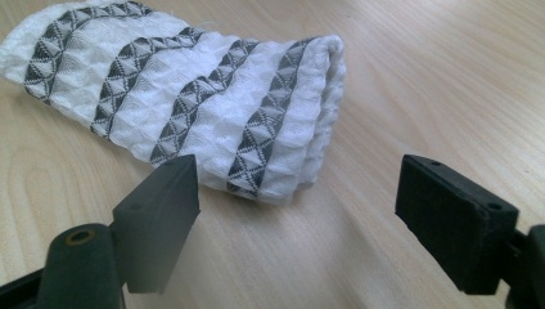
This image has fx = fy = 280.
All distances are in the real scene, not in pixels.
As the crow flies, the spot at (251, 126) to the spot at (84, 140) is 3 inches.
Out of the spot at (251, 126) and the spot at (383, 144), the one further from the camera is the spot at (383, 144).
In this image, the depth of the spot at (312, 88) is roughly 4 inches.
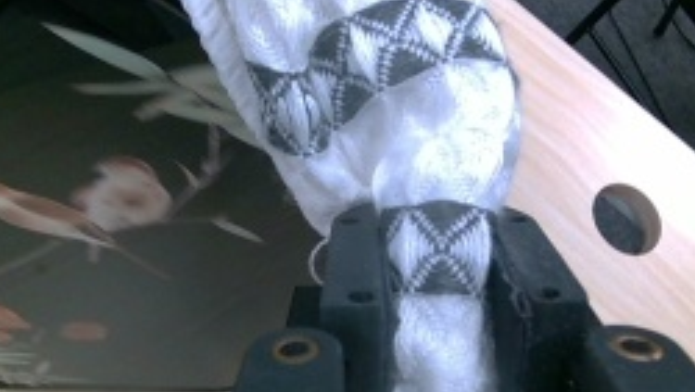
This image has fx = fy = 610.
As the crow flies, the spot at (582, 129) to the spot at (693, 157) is 3 inches.
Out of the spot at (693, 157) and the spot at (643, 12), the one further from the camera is the spot at (643, 12).
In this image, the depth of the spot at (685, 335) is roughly 14 inches.
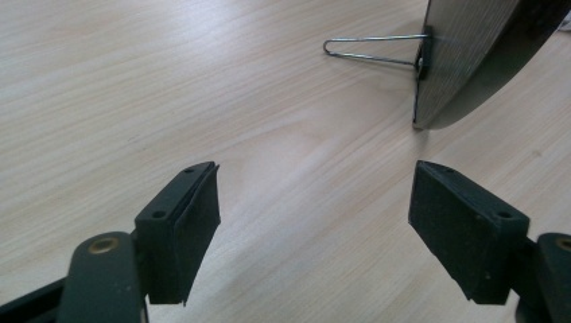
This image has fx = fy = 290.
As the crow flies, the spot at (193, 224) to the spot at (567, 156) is 10 inches.
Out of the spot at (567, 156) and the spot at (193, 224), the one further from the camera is the spot at (567, 156).
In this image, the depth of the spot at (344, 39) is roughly 9 inches.
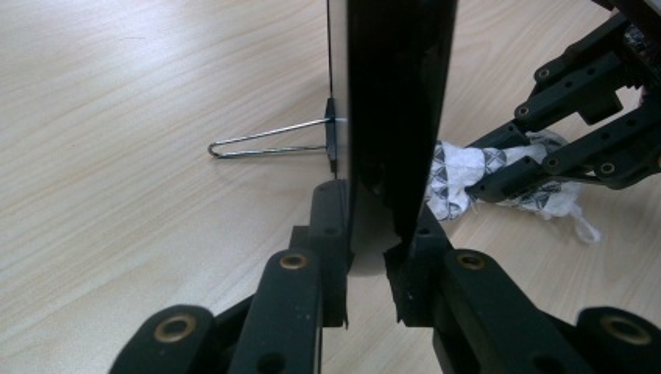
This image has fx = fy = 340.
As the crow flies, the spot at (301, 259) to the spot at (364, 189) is 1 inch.
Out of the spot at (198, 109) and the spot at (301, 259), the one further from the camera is the spot at (198, 109).
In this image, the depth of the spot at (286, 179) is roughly 8 inches.
